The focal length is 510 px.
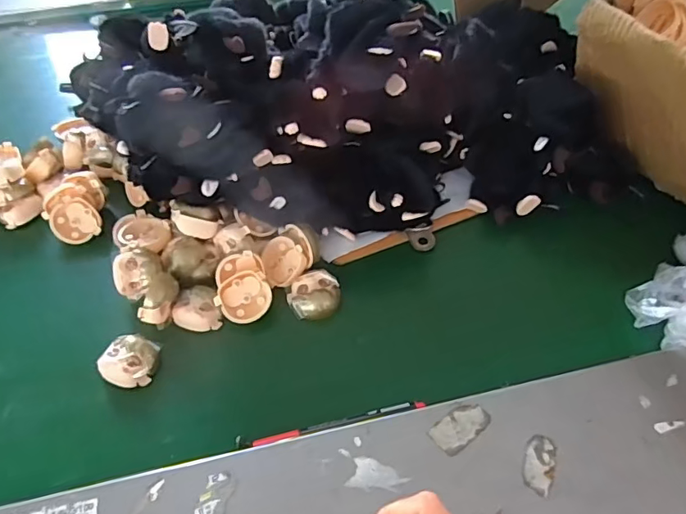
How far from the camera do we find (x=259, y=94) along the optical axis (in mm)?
482

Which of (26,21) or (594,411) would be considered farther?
(26,21)

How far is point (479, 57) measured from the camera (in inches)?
22.11

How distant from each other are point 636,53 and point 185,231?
0.454 m

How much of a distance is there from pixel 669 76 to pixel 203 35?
41.4 cm

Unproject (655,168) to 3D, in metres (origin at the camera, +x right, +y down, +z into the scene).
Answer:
(0.341, -0.097, 0.550)

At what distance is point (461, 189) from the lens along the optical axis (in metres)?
0.576

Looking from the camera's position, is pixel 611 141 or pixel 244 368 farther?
pixel 611 141

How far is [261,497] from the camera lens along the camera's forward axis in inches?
14.30

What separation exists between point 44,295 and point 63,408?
0.134 meters

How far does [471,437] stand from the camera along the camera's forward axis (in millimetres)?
388

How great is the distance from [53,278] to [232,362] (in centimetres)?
21.4

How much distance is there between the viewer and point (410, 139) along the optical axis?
0.544 metres

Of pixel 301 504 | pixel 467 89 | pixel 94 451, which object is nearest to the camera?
pixel 301 504

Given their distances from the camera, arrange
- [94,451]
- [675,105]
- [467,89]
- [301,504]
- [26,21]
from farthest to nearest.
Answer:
[26,21] → [467,89] → [675,105] → [94,451] → [301,504]

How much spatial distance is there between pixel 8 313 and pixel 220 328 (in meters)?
0.212

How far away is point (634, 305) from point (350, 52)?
0.355m

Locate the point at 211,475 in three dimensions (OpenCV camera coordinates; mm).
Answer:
(-98, 161, 374)

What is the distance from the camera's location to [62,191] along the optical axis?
0.546 m

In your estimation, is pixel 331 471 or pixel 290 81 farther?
pixel 290 81

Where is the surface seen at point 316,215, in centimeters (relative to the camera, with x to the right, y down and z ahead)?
(-2.7, -4.3, 52.4)

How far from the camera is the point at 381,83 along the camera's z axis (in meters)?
0.499

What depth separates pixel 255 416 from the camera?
472 mm
